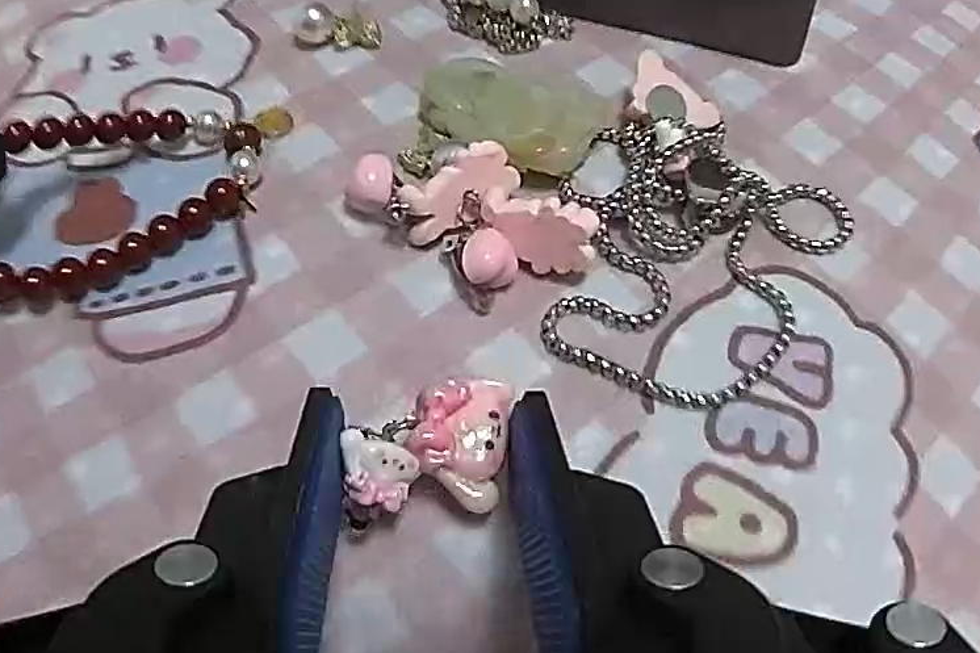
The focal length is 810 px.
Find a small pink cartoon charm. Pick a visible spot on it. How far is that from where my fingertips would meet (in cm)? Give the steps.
Where the fingertips would meet: at (429, 437), depth ≈ 12.9 cm
Small pink cartoon charm: at (457, 439), depth ≈ 12.4 cm
Forward = object depth - fingertip depth = 12.4 - 12.9 = -0.5 cm
Right of the fingertips ≈ 0.4 cm
Down from the fingertips ≈ -0.1 cm
Straight-line distance = sqrt(forward^2 + right^2 + down^2) = sqrt((-0.5)^2 + 0.4^2 + (-0.1)^2) = 0.6 cm
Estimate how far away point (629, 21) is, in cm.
21.2
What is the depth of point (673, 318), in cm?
15.0
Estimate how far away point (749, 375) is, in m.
0.139
